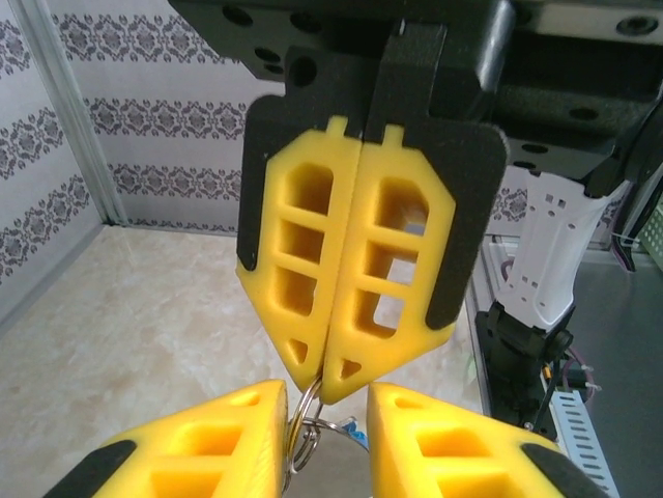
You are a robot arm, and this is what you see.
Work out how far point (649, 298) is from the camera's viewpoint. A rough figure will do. About 26 in from the camera.
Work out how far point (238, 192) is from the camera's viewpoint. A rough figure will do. About 33 in from the camera.
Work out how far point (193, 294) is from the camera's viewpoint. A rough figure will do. About 27 in from the camera.
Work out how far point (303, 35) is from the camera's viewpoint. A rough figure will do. About 3 in from the camera.
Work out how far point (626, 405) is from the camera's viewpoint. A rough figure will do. About 20 in from the camera.
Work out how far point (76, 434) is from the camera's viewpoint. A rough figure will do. About 19 in from the camera.
